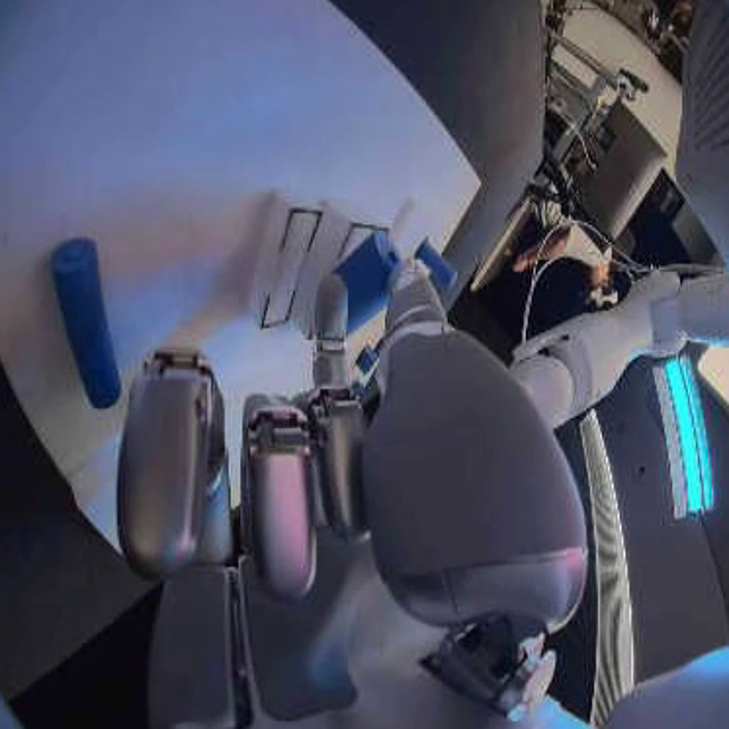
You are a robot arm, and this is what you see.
The spot at (350, 212) sits 15 cm from the camera.
The spot at (300, 305) is at a depth of 14 cm.
Measured from the camera, the spot at (200, 307) is 11 cm away.
The estimated distance from the spot at (300, 305) to the spot at (483, 94) is 21 cm.
The scene depth at the spot at (290, 303) is 14 cm.
Measured from the camera, the spot at (350, 233) is 13 cm away.
Of the spot at (483, 94) and the spot at (333, 266), the one with the larger depth is the spot at (483, 94).
